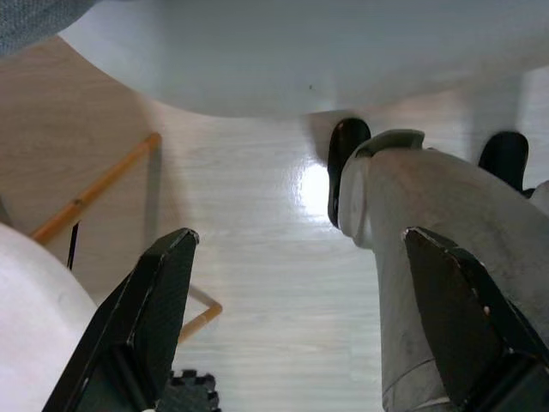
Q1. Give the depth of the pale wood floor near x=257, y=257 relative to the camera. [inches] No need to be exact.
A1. Around 29 in.

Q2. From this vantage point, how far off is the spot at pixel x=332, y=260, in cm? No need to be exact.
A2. Around 73 cm.

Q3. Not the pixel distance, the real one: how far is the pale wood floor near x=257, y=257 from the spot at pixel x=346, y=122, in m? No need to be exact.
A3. Approximately 0.33 m.

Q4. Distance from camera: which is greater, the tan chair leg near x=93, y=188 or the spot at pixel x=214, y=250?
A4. The spot at pixel x=214, y=250, I'd say.

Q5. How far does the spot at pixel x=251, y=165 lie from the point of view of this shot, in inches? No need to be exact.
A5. Close to 26 in.

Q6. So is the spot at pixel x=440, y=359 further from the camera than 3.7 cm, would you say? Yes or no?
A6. yes

